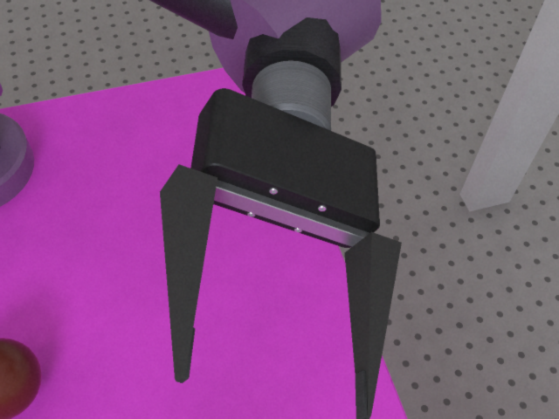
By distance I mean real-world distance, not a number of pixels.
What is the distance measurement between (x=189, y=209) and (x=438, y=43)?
5.463ft

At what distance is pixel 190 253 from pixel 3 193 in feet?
1.274

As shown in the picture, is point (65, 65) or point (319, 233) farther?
point (65, 65)

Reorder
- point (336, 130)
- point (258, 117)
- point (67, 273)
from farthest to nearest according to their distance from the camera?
point (336, 130) → point (67, 273) → point (258, 117)

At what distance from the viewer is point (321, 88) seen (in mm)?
430

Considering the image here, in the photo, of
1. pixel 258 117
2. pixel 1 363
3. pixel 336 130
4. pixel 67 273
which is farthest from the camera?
pixel 336 130

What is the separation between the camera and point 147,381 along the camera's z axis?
55.7cm

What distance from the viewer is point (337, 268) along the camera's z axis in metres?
0.625

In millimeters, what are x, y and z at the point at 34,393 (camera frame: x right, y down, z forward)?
(-199, 149, 517)

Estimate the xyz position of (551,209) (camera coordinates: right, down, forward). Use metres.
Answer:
(0.651, 0.001, 1.528)

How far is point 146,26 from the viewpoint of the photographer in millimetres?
1867

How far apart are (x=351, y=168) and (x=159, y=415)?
28.0cm

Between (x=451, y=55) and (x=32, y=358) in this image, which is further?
(x=451, y=55)

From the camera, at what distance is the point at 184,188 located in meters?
0.349

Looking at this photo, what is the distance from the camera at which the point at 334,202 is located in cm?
39.2

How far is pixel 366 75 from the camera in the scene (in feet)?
5.815

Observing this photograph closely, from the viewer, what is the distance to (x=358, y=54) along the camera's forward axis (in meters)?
1.820

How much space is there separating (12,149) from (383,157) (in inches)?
43.08

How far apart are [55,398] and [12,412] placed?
0.153 ft

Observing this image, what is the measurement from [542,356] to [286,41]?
111.7cm

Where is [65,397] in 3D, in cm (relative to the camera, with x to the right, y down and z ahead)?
(-18.3, 16.2, 54.8)

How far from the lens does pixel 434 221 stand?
1502 mm
